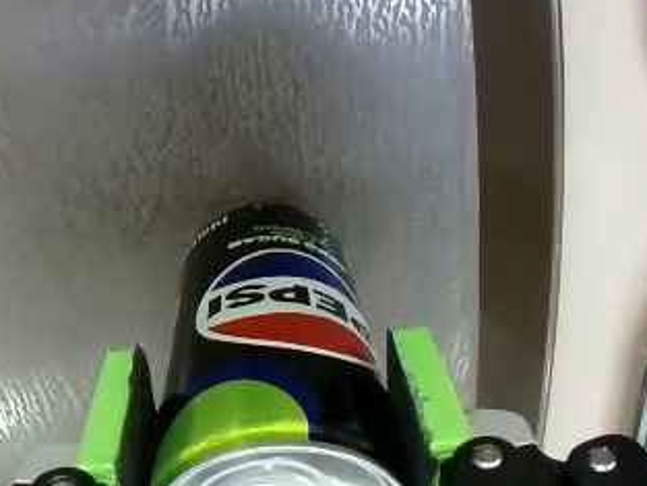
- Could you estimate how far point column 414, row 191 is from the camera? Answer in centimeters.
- Looks like 23.2 cm.
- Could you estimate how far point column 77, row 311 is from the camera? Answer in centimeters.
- Looks like 24.1 cm.
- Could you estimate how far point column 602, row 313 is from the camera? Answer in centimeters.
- Looks like 25.9 cm.
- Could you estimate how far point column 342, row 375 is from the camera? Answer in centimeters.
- Looks like 13.7 cm.
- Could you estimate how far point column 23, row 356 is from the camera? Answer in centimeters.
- Looks like 24.6 cm.
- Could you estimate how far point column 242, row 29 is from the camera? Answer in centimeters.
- Looks like 20.8 cm.
